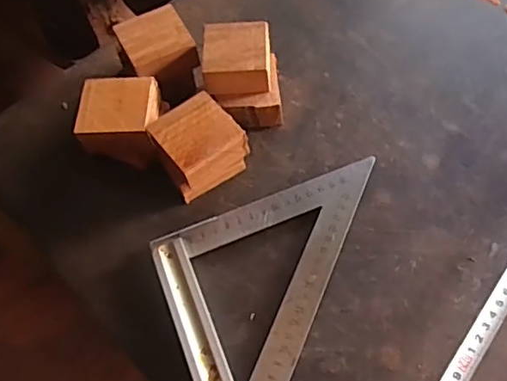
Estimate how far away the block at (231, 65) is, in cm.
46.0
